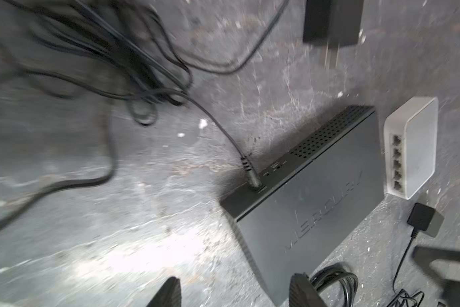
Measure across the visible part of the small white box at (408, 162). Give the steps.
Physical size: about 11.3 cm
Edge pixels: (406, 198), (412, 98)
Size in the image = sqrt((412 - 406)^2 + (198 - 98)^2) = 100 px
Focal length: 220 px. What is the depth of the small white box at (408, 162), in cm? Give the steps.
Depth = focal length * physical size / size in the image = 220 * 11.3 / 100 = 24.9 cm
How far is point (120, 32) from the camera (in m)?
0.116
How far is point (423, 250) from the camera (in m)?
0.210
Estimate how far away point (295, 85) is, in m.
0.183
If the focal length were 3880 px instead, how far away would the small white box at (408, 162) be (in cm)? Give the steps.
Depth = focal length * physical size / size in the image = 3880 * 11.3 / 100 = 438.4 cm
